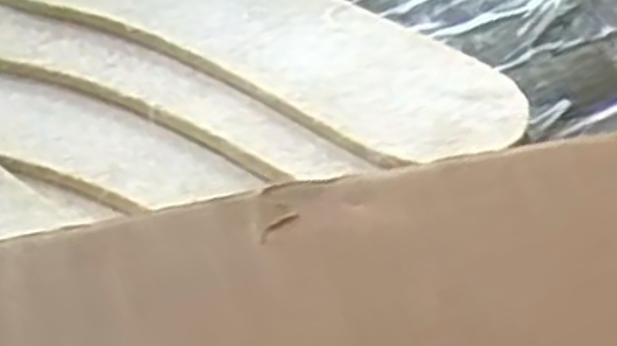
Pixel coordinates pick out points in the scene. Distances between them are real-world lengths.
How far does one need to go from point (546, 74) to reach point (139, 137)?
13.9 cm

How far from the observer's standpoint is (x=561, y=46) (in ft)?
1.200

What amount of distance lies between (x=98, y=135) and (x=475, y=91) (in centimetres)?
12.0

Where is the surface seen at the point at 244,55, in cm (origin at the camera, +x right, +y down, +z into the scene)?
(-2.1, -3.9, 34.8)

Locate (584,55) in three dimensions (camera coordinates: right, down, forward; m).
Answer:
(0.096, -0.041, 0.362)

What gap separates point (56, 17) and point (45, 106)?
0.137ft

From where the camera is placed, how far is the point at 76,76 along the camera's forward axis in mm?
345

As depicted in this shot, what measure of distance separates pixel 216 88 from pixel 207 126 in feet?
0.075

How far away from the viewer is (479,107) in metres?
0.331

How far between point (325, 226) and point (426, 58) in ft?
0.612

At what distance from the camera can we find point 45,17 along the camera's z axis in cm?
36.4

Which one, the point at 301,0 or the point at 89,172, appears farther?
the point at 301,0

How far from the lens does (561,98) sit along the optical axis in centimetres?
34.9

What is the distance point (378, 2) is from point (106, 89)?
111 mm

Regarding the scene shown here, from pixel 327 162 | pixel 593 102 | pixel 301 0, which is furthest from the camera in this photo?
pixel 301 0

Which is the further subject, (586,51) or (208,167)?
(586,51)

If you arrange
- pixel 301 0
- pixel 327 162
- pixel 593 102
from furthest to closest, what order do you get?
pixel 301 0 → pixel 593 102 → pixel 327 162

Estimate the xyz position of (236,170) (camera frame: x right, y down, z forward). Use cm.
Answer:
(-2.1, -0.1, 31.4)

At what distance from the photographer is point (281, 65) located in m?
0.342

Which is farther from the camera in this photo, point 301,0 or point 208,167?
point 301,0

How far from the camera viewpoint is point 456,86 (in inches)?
13.31

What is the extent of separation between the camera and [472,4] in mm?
389

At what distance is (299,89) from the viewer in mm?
331
